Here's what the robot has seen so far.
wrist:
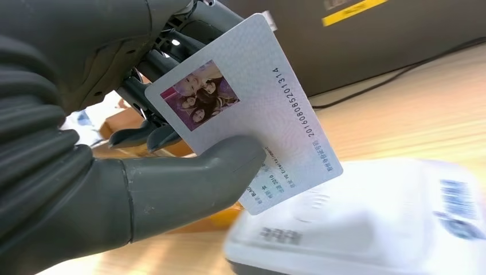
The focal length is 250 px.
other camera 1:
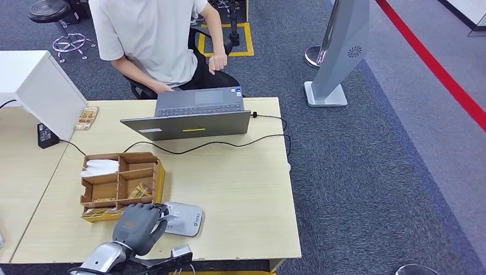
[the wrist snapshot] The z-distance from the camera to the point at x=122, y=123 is 289 mm.
